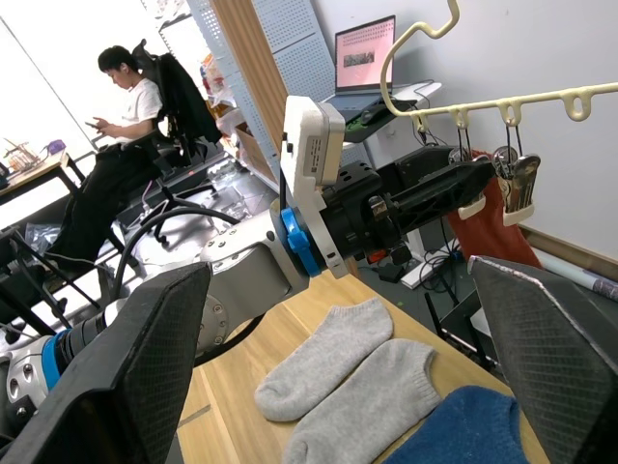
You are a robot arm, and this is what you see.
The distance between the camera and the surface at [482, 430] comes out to thirty-one centimetres.
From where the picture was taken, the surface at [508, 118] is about twenty-two centimetres away.
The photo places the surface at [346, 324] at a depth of forty-six centimetres.
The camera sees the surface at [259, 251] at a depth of twenty-four centimetres.
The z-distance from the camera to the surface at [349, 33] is one hundred forty centimetres.
